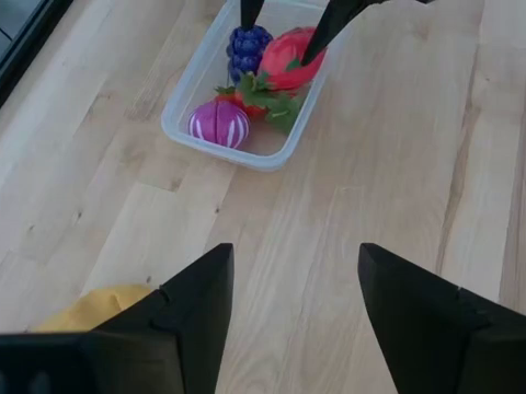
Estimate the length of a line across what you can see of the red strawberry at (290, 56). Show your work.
True size ≈ 4.6 cm
Edge pixels: (279, 36), (305, 82)
Size in the image = sqrt((305 - 279)^2 + (82 - 36)^2) = 53 px
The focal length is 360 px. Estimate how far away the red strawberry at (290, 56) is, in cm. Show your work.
Distance from the camera = focal length * true size / size in the image = 360 * 4.6 / 53 = 31.2 cm
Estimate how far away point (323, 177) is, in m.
0.321
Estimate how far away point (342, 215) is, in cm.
30.6
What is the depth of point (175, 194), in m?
0.337
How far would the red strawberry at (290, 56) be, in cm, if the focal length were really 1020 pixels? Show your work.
Distance from the camera = focal length * true size / size in the image = 1020 * 4.6 / 53 = 88.5 cm
